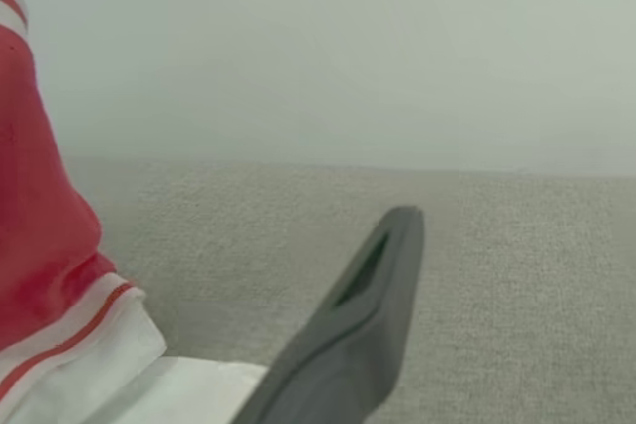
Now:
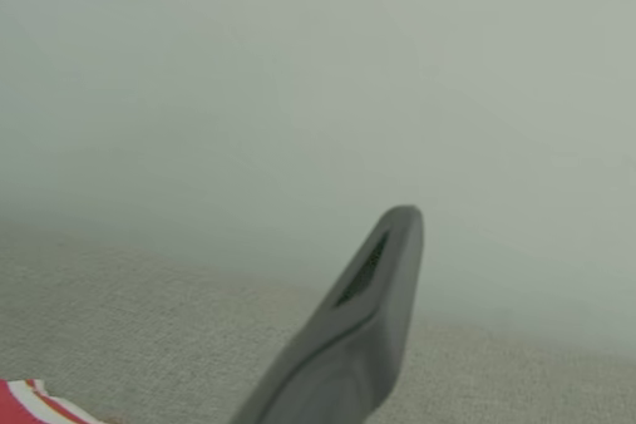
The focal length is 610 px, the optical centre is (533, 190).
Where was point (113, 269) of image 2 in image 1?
[122, 173]
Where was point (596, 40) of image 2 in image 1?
out of view
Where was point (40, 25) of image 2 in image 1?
out of view
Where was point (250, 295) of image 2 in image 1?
[270, 175]
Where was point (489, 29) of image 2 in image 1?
out of view
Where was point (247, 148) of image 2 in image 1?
[225, 47]
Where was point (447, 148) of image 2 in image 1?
[434, 8]
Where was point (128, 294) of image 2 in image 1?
[146, 190]
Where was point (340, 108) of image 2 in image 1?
out of view
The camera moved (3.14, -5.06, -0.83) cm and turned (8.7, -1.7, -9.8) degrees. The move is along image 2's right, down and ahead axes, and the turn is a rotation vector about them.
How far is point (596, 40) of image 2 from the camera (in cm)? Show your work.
In image 1: out of view, so can't triangulate
Depth ≈ 52.8 cm
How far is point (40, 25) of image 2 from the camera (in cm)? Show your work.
In image 1: out of view, so can't triangulate
Depth ≈ 57.8 cm
